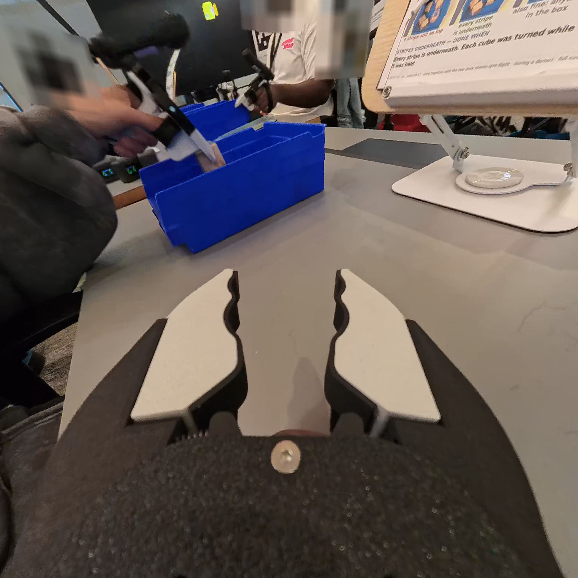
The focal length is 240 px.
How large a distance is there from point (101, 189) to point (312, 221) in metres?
0.31

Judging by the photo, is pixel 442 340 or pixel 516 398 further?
pixel 442 340

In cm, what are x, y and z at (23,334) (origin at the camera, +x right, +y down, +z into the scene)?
(-37.8, 6.4, 34.6)

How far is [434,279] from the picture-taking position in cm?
24.1

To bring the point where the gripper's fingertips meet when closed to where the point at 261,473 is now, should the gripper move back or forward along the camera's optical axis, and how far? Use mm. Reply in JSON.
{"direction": "back", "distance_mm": 97}

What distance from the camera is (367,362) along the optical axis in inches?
2.92

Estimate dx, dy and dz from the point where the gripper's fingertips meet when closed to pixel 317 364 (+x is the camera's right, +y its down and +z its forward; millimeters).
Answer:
(24, 73, 59)

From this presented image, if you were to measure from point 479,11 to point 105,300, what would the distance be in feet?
1.73

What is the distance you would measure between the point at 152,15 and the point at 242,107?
3.30m

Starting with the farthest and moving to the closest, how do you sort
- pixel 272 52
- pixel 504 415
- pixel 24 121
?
1. pixel 272 52
2. pixel 24 121
3. pixel 504 415

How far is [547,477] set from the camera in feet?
0.42

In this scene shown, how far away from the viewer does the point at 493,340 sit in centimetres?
18.5

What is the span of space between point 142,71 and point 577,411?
0.54 metres

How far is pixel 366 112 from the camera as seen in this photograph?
1516 mm

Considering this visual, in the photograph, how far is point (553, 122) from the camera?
1421 mm

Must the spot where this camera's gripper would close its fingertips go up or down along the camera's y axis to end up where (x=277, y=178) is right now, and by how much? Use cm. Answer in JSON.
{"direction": "up", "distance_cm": 16.6}

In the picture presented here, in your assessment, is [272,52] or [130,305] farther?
[272,52]

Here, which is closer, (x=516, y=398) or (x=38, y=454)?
(x=516, y=398)

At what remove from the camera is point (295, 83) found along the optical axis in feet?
3.60

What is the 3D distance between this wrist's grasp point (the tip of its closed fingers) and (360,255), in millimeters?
176

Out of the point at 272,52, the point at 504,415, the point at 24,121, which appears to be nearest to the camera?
the point at 504,415

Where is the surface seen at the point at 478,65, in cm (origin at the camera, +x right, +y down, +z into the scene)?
(17.7, -20.9, 22.7)

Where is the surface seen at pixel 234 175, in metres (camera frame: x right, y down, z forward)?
(-0.079, -0.162, 0.347)

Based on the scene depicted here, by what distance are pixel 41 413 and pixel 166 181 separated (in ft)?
1.35

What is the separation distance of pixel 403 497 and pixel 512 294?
24.2 cm

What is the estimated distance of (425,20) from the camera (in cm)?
26.6

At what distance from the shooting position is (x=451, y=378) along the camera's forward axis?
70mm
